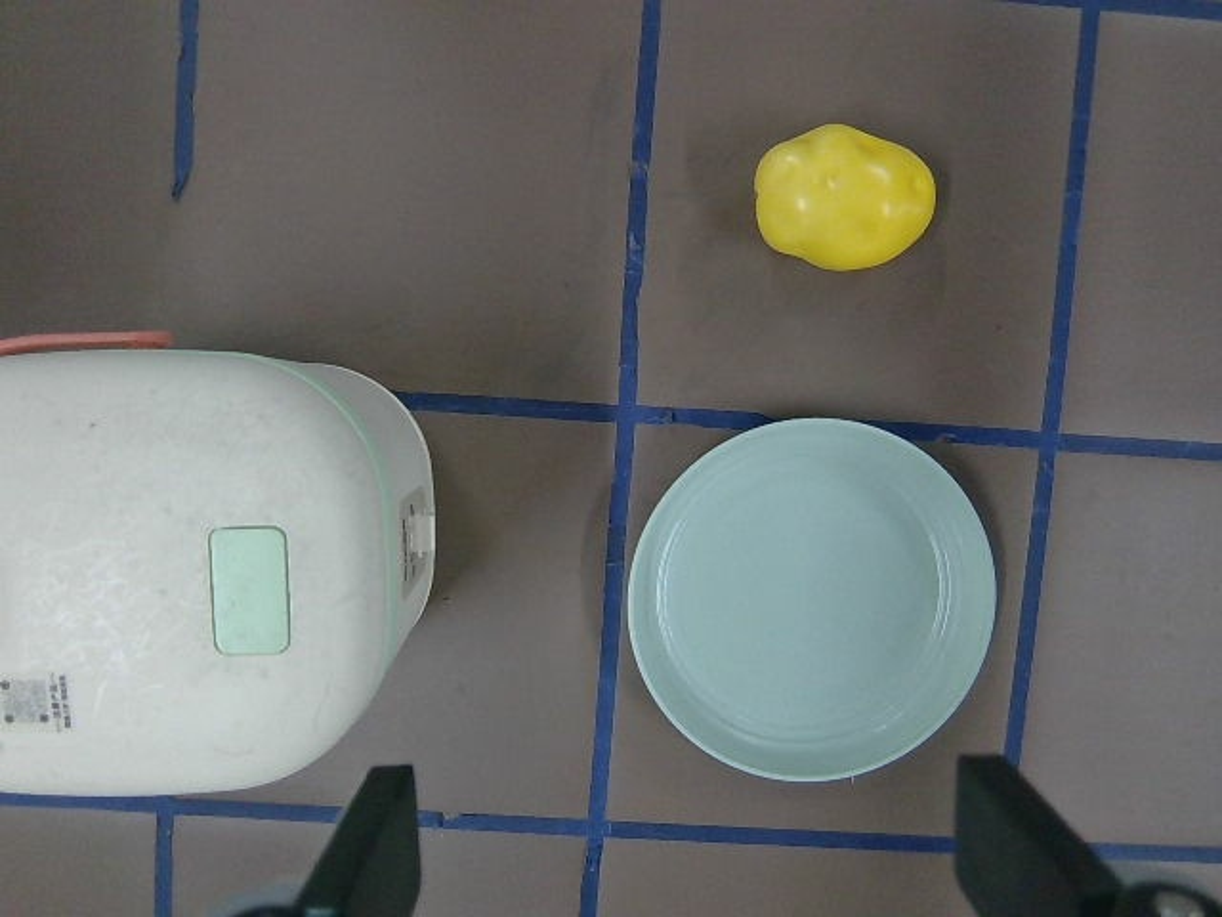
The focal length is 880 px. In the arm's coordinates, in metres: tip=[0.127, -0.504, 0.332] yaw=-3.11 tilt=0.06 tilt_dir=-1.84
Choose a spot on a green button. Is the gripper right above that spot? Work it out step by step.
Green button: pixel (249, 554)
Spot straight below the gripper: (628, 541)
Offset right in the picture ~ -0.136 m
Offset up in the picture ~ 0.022 m
Picture right, in the arm's axes = (cos(yaw), sin(yaw)) = (cos(-3.11), sin(-3.11)) = (-1.000, -0.032)
Picture up, in the arm's axes = (-sin(yaw), cos(yaw)) = (0.032, -1.000)
Move = offset right * picture right + offset up * picture up = -0.136 * (-1.000, -0.032) + 0.022 * (0.032, -1.000) = (0.137, -0.018) m
New position = tip + move = (0.127, -0.504) + (0.137, -0.018) = (0.264, -0.522) m
Distance to move = sqrt(0.137**2 + (-0.018)**2) = 0.138 m
Lined up (within 0.02 m)? 0.138 >= 0.02, so no
